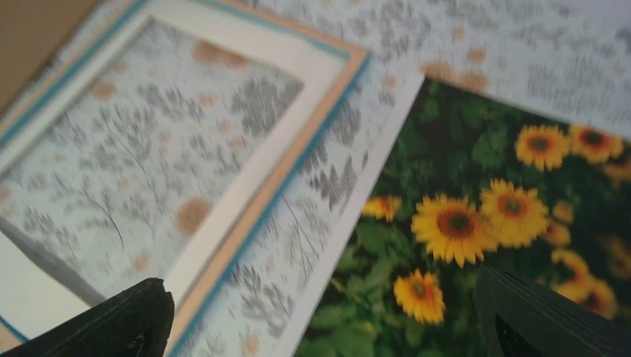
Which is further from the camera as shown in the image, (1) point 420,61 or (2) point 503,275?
(1) point 420,61

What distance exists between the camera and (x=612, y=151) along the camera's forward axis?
0.31 metres

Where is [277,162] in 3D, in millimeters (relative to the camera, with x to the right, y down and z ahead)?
(-39, -19, 323)

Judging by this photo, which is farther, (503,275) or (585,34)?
(585,34)

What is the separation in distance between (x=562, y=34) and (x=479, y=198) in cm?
23.1

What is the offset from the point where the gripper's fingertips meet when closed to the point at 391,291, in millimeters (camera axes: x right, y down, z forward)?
(64, 64, 187)

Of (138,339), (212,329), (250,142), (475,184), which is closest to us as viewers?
(138,339)

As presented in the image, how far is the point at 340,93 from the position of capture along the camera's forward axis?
1.121 feet

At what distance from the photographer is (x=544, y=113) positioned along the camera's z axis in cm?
32.9

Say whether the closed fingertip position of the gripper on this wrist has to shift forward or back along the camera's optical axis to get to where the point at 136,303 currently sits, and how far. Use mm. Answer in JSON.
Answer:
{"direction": "back", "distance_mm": 18}

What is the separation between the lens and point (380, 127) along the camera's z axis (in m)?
0.34

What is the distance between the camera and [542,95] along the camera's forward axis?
13.25 inches

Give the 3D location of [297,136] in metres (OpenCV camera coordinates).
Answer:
(-0.020, -0.046, 0.329)

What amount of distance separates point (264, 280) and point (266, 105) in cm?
19.3

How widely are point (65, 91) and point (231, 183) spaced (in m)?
0.26

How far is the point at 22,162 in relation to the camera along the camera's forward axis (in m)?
0.37

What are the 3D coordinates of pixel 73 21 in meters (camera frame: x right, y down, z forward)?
(-0.344, -0.225, 0.446)

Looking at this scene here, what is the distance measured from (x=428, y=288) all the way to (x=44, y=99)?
19.21 inches

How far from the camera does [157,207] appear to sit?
13.21 inches

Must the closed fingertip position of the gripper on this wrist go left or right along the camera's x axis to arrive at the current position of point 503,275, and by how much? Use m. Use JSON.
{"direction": "right", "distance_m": 0.047}

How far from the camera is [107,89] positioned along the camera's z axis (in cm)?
40.1

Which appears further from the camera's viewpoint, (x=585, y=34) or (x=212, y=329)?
(x=585, y=34)

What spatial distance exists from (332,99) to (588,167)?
0.849 ft

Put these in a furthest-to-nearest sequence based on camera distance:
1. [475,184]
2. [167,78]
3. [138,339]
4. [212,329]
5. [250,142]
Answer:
[167,78] > [250,142] > [475,184] > [212,329] > [138,339]

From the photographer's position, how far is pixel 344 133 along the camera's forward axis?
1.128ft

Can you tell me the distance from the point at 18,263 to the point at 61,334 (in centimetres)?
35.7

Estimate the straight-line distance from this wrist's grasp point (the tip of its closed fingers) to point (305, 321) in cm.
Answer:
20.6
